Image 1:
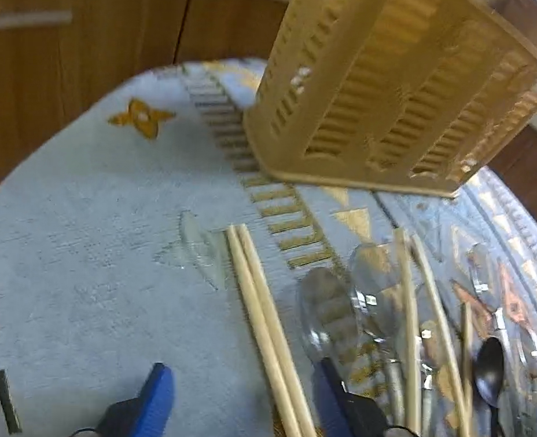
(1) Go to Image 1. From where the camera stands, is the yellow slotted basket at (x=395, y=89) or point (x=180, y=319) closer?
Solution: point (x=180, y=319)
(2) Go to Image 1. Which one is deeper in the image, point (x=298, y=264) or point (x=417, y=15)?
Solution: point (x=298, y=264)
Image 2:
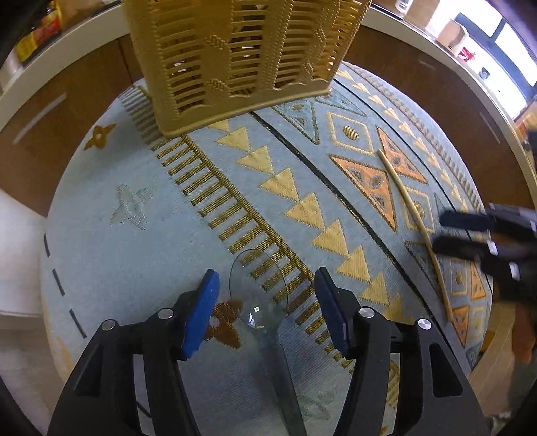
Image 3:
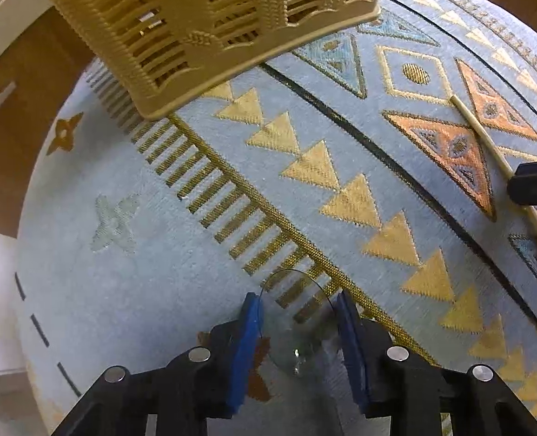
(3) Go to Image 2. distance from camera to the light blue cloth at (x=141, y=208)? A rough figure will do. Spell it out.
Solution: thirteen centimetres
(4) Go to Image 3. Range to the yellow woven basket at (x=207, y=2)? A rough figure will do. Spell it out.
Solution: eleven centimetres
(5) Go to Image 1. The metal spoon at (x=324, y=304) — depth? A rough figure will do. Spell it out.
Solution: seventeen centimetres
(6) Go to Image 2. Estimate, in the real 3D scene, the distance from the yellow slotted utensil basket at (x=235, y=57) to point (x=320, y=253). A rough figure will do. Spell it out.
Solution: fifteen centimetres
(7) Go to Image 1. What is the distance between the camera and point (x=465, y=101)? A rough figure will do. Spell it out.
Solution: eighteen centimetres
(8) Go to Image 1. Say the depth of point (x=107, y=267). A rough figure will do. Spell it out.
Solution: fourteen centimetres
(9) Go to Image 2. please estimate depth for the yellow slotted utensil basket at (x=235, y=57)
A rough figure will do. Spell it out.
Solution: eleven centimetres
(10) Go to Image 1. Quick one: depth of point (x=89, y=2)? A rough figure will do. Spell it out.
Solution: twenty-five centimetres
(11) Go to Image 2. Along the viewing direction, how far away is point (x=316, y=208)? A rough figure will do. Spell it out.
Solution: fifteen centimetres
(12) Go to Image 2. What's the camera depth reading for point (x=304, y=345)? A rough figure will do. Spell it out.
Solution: twelve centimetres
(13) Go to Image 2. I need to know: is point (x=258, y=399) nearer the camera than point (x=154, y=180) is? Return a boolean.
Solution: true
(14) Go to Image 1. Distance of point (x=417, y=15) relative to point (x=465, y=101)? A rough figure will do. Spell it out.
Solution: seven centimetres
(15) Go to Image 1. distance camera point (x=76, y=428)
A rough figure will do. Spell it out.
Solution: ten centimetres
